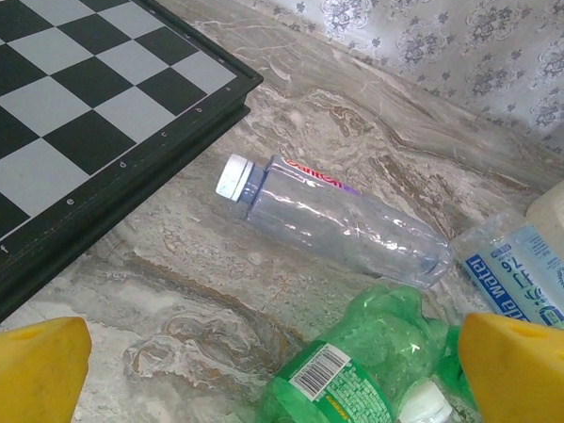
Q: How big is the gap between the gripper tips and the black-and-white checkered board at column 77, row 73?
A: 0.248 m
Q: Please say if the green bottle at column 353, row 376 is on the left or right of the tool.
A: right
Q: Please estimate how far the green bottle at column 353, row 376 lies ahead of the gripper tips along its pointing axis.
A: 0.062 m
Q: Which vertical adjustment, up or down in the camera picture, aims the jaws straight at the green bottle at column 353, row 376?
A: down
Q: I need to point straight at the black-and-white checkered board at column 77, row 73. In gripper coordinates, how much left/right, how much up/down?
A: 0.138 m left and 0.039 m up
